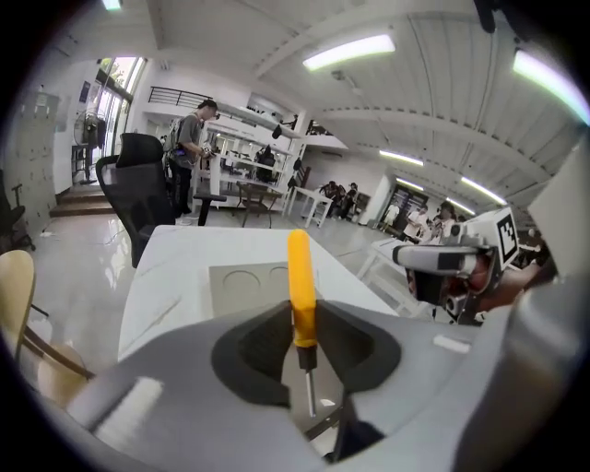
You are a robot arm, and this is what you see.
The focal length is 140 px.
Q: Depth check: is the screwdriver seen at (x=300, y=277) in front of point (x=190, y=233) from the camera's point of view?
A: yes
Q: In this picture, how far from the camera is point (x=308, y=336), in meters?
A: About 0.100 meters.
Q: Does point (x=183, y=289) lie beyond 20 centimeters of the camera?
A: yes
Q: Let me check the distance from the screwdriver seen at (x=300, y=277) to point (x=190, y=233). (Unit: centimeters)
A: About 50.1 centimeters.
